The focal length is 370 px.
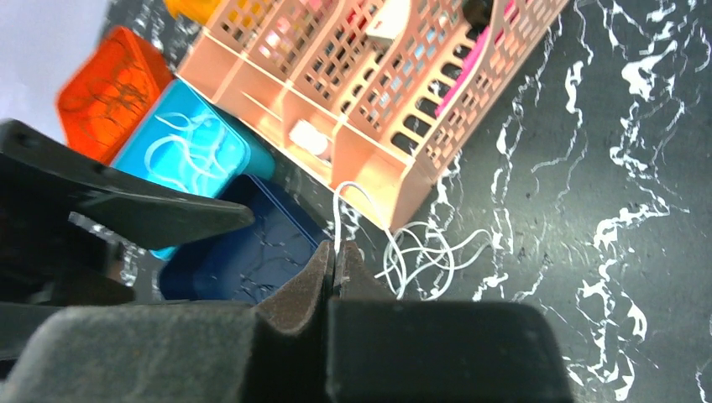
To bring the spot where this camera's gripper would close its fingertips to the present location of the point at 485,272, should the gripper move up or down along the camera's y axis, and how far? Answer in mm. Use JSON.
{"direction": "down", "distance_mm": 47}

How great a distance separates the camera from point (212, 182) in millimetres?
505

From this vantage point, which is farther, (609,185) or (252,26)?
(252,26)

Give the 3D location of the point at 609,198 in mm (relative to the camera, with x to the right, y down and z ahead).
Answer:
(227, -6, 323)

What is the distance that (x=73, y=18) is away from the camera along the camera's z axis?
685 mm

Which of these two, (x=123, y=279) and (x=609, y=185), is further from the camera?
(x=123, y=279)

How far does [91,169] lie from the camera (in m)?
0.18

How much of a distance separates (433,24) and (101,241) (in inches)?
13.41

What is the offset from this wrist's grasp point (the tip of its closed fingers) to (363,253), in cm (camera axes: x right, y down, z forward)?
(1.5, 3.6, 25.5)

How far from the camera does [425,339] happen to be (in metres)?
0.03

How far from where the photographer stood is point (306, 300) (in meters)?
0.08

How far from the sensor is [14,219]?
0.16 metres

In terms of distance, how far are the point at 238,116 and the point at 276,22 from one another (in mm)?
119

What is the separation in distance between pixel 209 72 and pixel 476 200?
1.222 ft

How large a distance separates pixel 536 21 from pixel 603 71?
8.2 cm

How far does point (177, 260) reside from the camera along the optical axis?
44.6 centimetres

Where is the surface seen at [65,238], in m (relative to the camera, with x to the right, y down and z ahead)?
(-0.149, 0.017, 0.184)

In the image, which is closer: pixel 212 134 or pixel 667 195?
pixel 667 195

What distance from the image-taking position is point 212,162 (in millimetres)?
512

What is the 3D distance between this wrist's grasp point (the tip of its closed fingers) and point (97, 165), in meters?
0.14

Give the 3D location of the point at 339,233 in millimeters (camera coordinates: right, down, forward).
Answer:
(-19, 32, 415)

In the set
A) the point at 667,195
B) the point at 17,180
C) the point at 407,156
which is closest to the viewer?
the point at 17,180

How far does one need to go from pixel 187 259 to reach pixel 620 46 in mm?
527

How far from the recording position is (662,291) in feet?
0.97

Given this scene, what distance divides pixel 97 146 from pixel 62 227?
0.53m

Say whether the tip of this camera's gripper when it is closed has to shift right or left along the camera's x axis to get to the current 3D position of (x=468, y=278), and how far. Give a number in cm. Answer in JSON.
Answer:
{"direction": "right", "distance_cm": 11.8}

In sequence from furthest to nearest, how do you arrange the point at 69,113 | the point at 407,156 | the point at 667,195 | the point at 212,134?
the point at 69,113 → the point at 212,134 → the point at 407,156 → the point at 667,195
